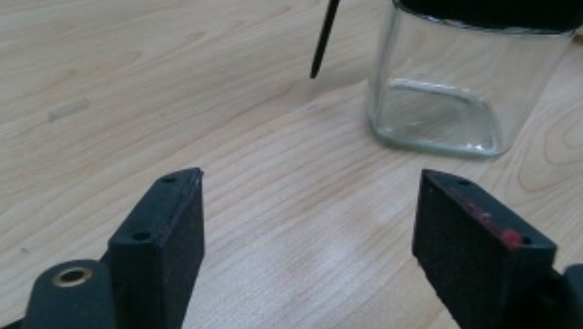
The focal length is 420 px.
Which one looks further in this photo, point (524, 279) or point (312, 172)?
point (312, 172)

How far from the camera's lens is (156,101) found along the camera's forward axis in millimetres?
226

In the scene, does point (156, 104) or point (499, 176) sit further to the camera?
point (156, 104)

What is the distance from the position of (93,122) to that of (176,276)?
0.159m

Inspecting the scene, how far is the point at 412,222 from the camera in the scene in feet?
0.569

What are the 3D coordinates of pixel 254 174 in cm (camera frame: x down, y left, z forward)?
(0.4, 1.7, 18.8)

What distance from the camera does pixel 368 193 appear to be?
18.5 centimetres

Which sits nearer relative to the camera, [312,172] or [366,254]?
[366,254]

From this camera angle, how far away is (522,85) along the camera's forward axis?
18.2 centimetres

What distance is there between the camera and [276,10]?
0.334 meters

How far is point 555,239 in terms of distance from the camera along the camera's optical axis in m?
0.173

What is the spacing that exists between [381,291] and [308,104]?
11.9 centimetres

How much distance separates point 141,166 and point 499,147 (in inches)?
6.56

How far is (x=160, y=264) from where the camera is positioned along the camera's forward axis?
0.224ft

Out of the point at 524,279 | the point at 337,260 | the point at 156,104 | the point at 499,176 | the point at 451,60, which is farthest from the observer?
the point at 156,104

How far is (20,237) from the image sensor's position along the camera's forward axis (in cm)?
15.1

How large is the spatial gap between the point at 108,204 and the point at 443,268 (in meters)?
0.133

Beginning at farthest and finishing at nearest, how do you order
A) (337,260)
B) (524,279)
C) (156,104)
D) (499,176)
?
(156,104) → (499,176) → (337,260) → (524,279)

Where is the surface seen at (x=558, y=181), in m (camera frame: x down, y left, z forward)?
(0.008, -0.125, 0.201)

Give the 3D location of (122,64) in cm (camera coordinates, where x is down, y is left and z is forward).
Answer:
(-6.2, 10.5, 25.2)

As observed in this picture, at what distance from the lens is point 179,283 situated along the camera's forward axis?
0.079m

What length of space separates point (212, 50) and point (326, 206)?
15.0 centimetres
